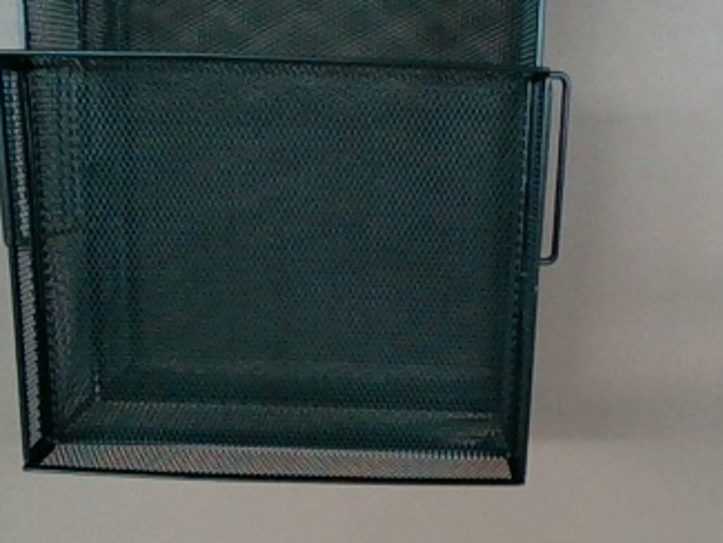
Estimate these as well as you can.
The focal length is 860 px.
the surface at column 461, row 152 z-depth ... 52.1 centimetres
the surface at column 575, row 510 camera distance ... 57.4 centimetres
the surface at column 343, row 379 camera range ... 55.7 centimetres
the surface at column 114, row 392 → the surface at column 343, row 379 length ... 14.2 centimetres
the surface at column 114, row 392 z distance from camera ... 54.4 centimetres
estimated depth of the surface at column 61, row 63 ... 39.1 centimetres
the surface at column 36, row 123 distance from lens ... 42.8 centimetres
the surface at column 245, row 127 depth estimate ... 52.7 centimetres
